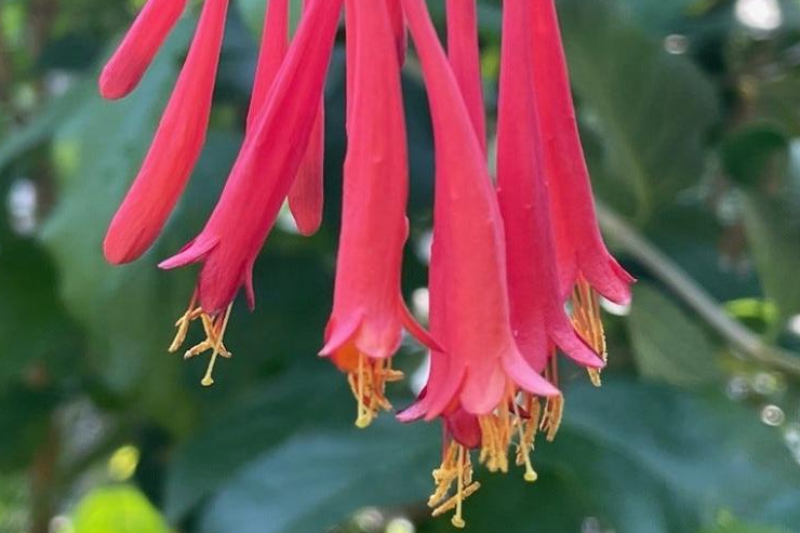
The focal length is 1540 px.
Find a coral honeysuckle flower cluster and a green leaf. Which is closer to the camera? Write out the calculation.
Coral honeysuckle flower cluster: pixel (482, 215), depth ≈ 10.9 cm
Green leaf: pixel (84, 220), depth ≈ 15.9 cm
Comparison: 10.9 < 15.9
Closer to the camera: coral honeysuckle flower cluster
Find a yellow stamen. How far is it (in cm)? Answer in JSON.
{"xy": [588, 322], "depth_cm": 12.7}
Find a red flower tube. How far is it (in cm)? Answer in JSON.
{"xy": [462, 245], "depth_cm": 10.9}
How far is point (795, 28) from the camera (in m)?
0.238
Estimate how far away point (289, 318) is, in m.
0.196
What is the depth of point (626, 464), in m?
0.156
